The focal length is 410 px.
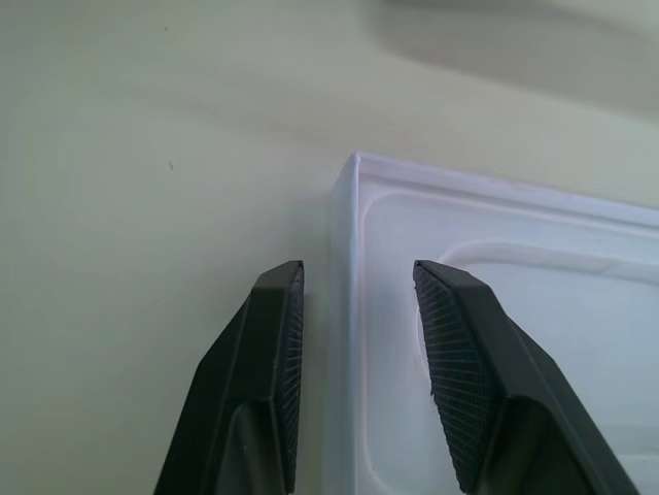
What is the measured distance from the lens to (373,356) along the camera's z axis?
0.100 meters

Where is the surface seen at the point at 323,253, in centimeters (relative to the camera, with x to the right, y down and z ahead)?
(0.0, 0.2, 11.5)

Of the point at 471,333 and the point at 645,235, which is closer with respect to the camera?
the point at 471,333

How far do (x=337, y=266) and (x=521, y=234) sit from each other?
62 mm

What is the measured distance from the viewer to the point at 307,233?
123mm

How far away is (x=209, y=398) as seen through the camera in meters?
0.061

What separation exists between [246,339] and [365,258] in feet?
0.165

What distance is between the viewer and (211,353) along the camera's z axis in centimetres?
6.7

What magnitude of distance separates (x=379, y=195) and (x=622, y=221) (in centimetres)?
8.7

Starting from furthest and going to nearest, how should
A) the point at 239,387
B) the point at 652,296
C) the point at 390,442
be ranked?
1. the point at 652,296
2. the point at 390,442
3. the point at 239,387

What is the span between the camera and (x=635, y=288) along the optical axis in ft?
0.434

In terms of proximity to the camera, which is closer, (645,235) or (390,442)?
(390,442)

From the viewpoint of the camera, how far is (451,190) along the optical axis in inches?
4.79

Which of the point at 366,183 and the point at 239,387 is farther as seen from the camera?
the point at 366,183

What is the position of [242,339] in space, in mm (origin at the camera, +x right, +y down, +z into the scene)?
(-13, 15, 67)

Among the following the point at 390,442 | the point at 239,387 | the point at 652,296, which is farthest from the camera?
the point at 652,296

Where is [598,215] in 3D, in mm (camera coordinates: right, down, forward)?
(90, -11, 132)

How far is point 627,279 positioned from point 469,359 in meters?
0.102

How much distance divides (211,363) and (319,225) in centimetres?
6.7

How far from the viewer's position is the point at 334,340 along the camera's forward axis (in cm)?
9.8

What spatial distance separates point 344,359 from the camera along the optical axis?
93 millimetres

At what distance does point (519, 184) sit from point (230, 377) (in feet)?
0.354

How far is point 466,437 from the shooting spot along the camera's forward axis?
6.7 cm
